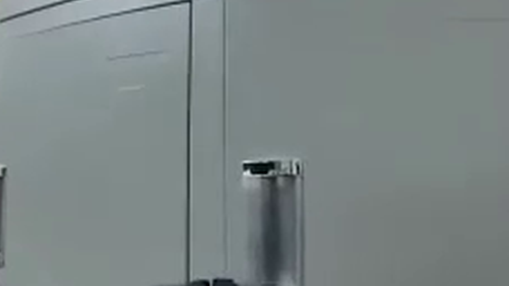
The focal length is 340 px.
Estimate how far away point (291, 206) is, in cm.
23.2
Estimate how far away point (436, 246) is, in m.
0.197
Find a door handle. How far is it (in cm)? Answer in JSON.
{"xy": [266, 222], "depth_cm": 23.4}
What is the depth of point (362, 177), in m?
0.222
